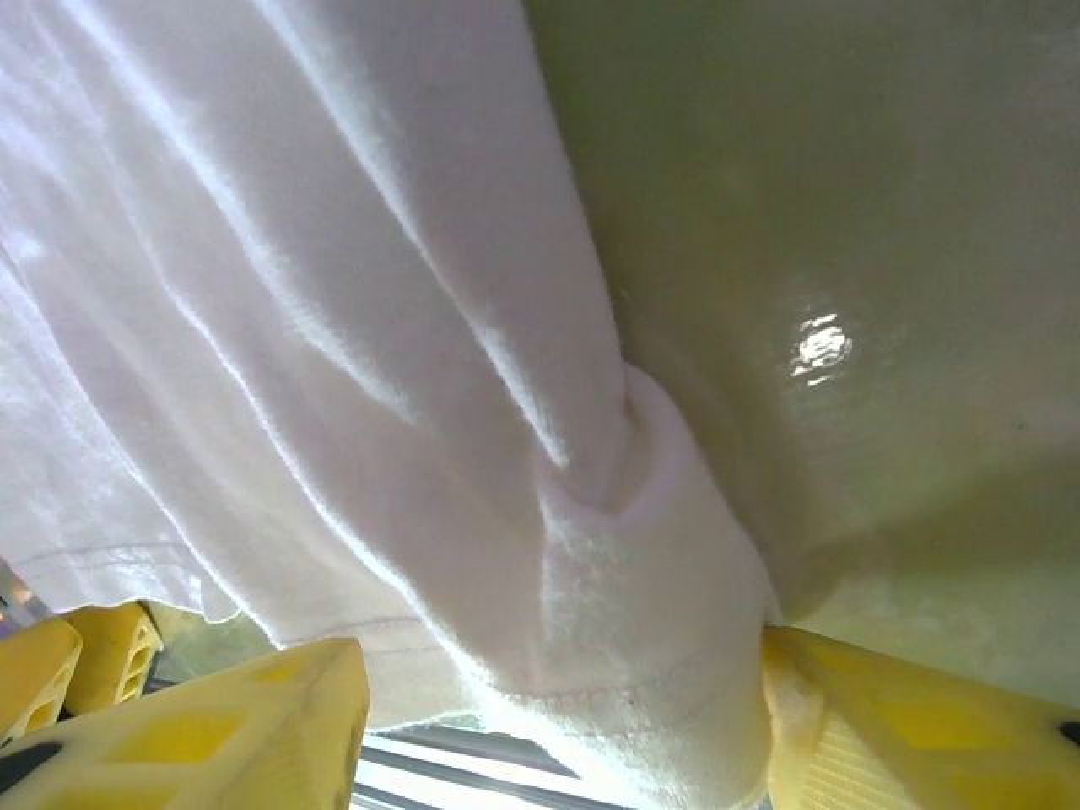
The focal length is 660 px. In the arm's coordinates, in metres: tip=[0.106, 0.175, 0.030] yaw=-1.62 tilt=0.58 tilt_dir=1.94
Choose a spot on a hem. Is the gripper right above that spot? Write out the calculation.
Hem: at (650, 712)
Where the gripper would land: (557, 663)
Gap right in the picture: about 0.016 m
Gap up in the picture: about 0.010 m (measured in the arm's xy plane; from this camera angle, the point appears below the landing spot)
Picture right, in the arm's axes = (cos(yaw), sin(yaw)) = (cos(-1.62), sin(-1.62)) = (-0.049, -0.999)
Picture up, in the arm's axes = (-sin(yaw), cos(yaw)) = (0.999, -0.049)
Move = gap right * picture right + gap up * picture up = 0.016 * (-0.049, -0.999) + 0.010 * (0.999, -0.049) = (0.009, -0.016) m
Target = tip + move = (0.106, 0.175) + (0.009, -0.016) = (0.115, 0.159) m
Distance to move = sqrt(0.009^2 + (-0.016)^2) = 0.018 m
Lined up (within 0.02 m)? 0.018 < 0.02, so yes
